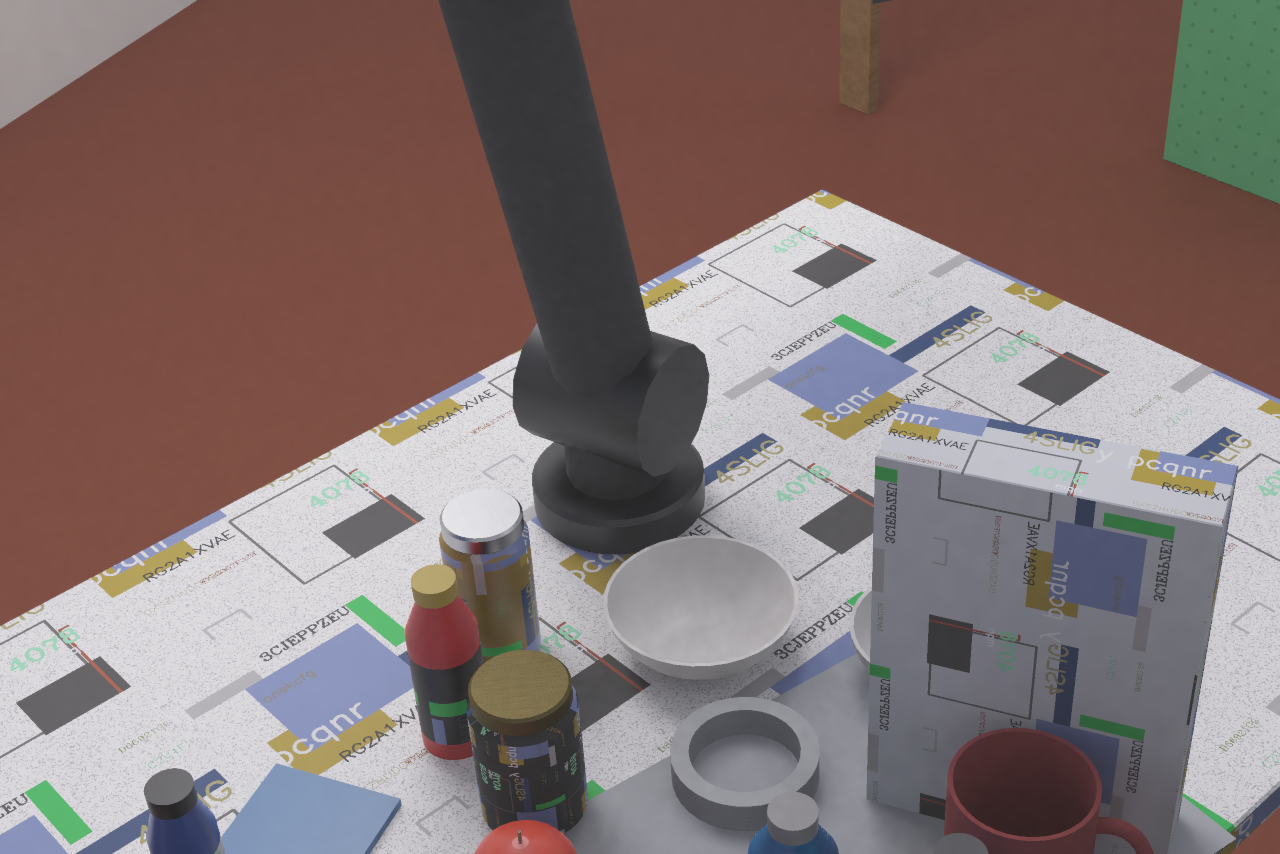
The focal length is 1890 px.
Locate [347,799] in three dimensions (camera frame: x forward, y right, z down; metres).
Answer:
(1.290, -0.199, 0.254)

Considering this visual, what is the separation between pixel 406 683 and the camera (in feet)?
4.553

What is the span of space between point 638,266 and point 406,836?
2.442 m

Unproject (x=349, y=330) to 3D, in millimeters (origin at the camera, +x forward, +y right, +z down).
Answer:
(3510, -538, -179)

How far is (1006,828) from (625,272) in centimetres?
46.6

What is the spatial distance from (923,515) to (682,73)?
329.5 centimetres

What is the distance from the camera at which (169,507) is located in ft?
10.207

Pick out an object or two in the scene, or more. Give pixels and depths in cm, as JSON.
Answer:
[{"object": "bottle", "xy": [442, 660], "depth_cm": 126.7}, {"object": "box", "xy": [1040, 606], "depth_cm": 111.6}]

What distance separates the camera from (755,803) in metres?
1.244

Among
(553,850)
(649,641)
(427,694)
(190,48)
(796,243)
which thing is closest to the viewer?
(553,850)

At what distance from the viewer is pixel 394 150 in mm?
4069

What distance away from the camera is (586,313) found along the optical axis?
136.0cm

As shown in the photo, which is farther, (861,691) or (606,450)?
(606,450)

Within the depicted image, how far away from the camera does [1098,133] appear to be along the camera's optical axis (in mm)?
3963

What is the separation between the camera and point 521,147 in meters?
1.247

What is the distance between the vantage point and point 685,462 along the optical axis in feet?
5.004

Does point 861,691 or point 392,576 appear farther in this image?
point 392,576

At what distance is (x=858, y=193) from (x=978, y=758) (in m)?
2.742
